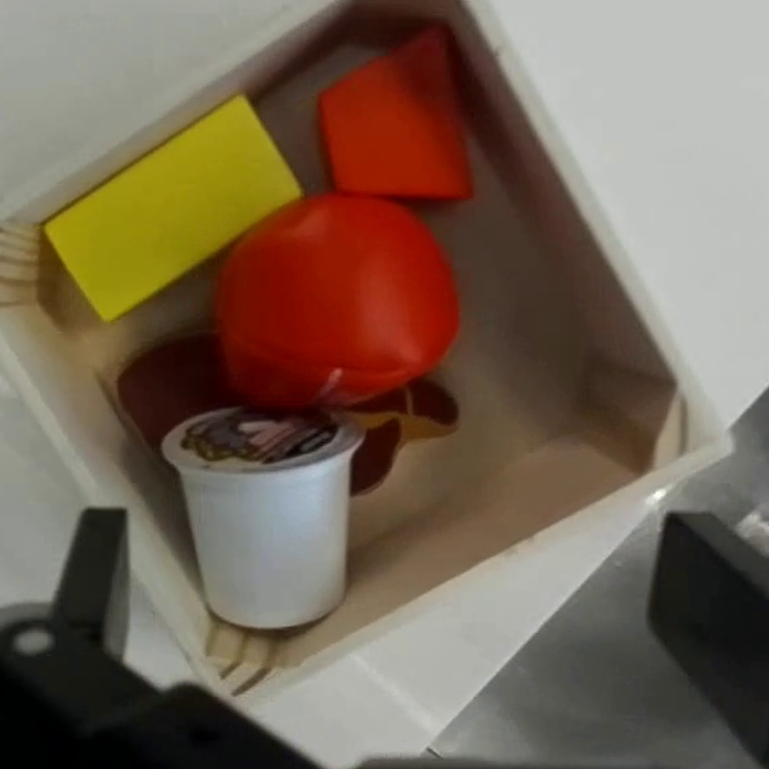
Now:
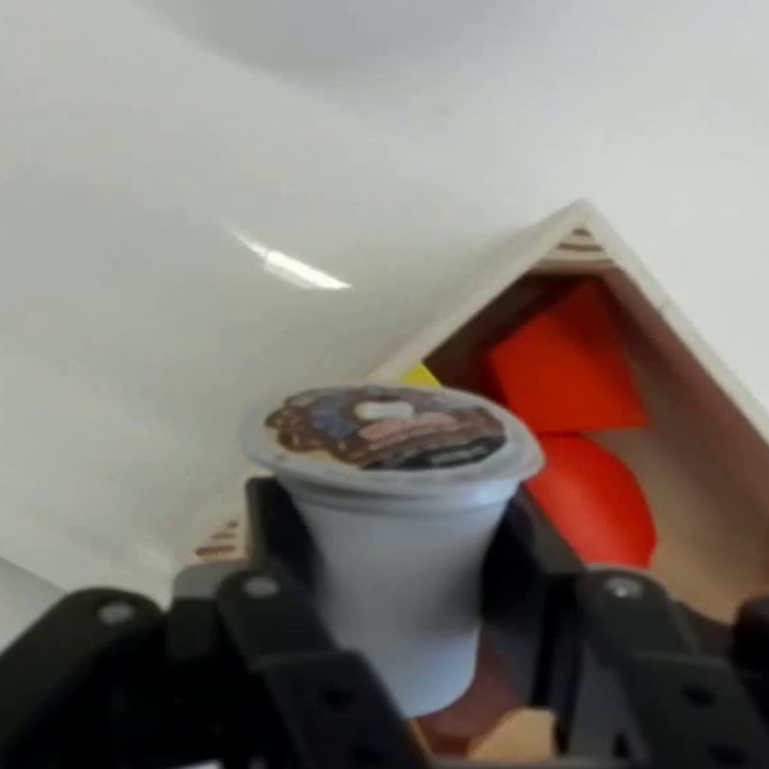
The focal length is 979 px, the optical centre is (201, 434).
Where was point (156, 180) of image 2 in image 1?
out of view
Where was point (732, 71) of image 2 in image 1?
out of view
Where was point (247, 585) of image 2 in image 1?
on the gripper
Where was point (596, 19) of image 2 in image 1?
out of view
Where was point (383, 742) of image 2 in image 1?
on the gripper
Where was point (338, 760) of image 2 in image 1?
on the gripper
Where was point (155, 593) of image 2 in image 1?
out of view
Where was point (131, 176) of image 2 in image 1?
out of view
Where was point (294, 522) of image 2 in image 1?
on the gripper
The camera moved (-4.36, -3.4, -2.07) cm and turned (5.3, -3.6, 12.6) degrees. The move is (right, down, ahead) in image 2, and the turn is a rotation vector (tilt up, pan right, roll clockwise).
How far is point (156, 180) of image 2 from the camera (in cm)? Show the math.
Same point in image 1: out of view, so can't triangulate
Depth by eye ≈ 29.8 cm
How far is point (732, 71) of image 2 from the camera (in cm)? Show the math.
Same point in image 1: out of view, so can't triangulate
Depth by eye ≈ 27.4 cm
